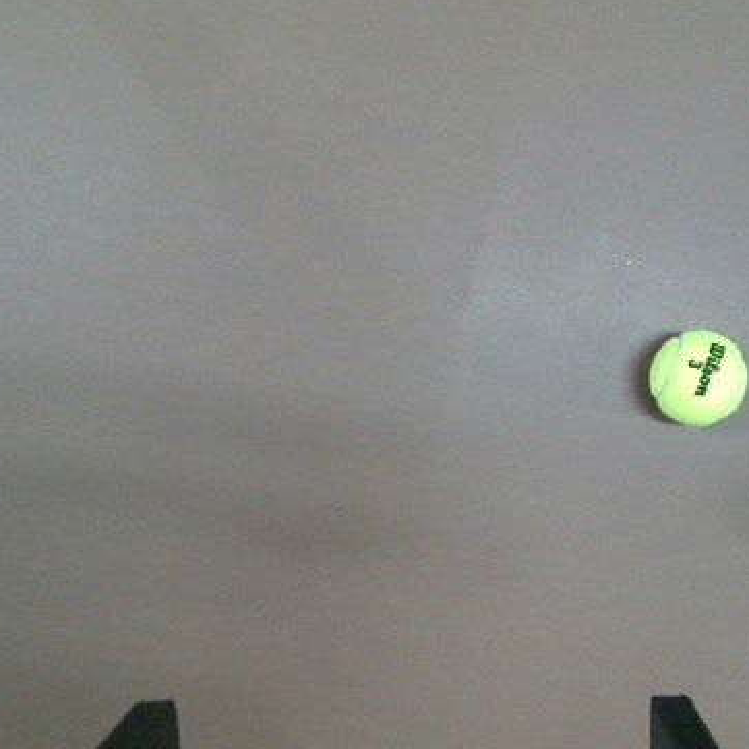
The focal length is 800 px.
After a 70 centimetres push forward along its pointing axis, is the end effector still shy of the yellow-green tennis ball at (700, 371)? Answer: No.
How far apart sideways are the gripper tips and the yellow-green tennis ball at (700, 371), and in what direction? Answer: 17.8 centimetres to the right.
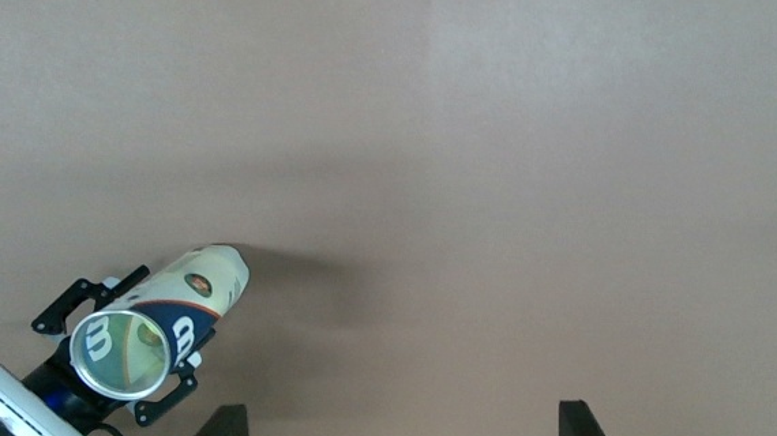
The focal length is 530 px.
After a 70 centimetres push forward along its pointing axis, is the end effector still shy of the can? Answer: No.
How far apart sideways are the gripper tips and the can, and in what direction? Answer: 25.9 centimetres to the left.
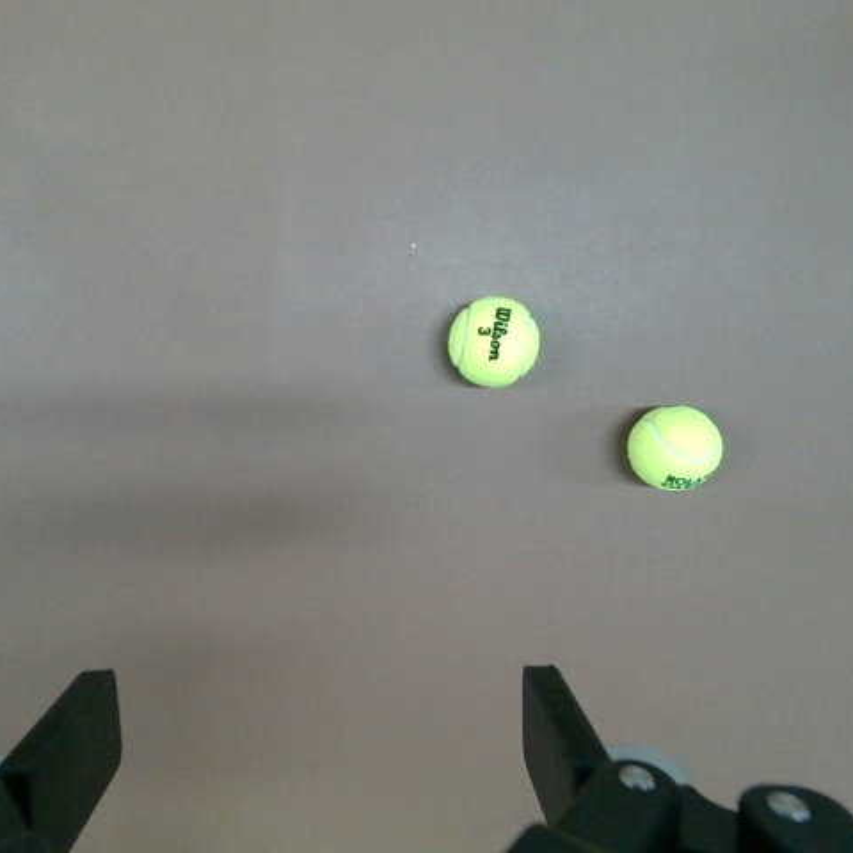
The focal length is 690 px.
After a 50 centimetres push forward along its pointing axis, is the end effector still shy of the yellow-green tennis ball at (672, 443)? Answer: No.
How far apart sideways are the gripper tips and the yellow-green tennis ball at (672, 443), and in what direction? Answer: 24.6 centimetres to the right.
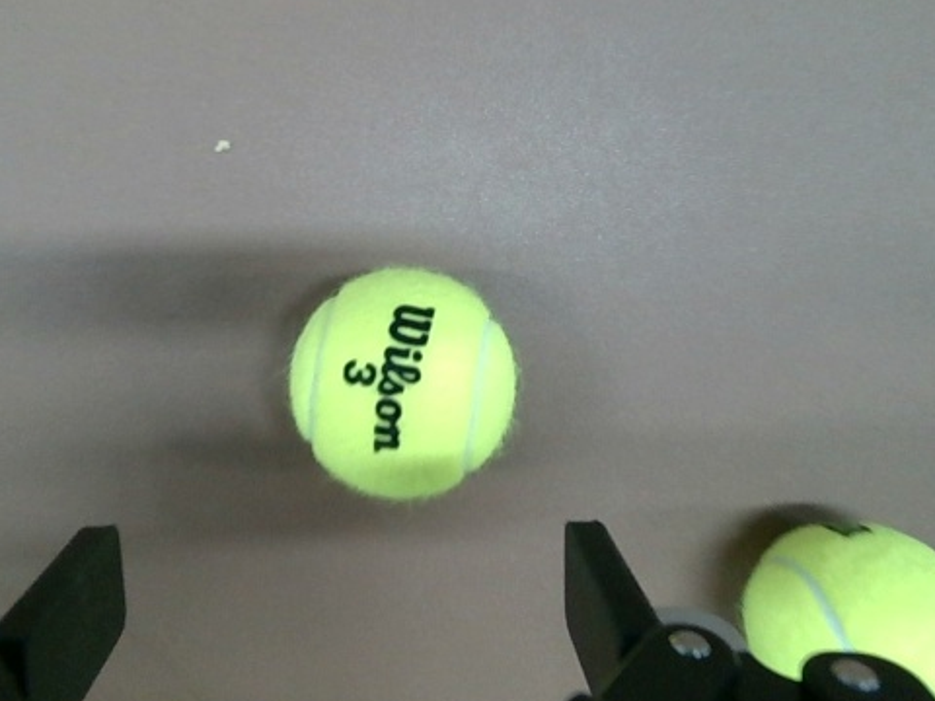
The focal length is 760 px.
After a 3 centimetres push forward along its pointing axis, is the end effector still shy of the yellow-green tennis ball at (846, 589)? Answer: Yes.
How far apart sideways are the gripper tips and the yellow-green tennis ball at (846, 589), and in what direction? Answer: 14.8 centimetres to the right.
